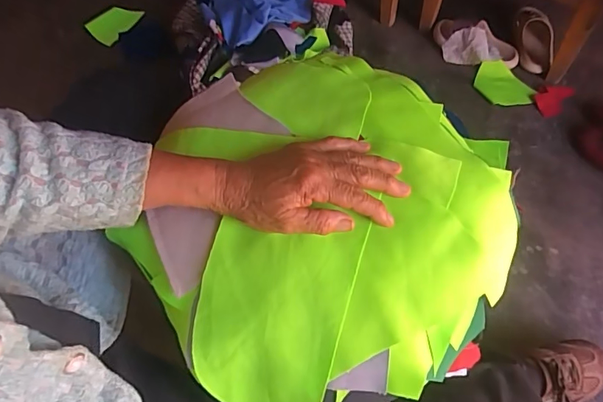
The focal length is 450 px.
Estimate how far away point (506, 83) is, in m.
1.118
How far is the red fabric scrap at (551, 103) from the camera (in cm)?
111.3
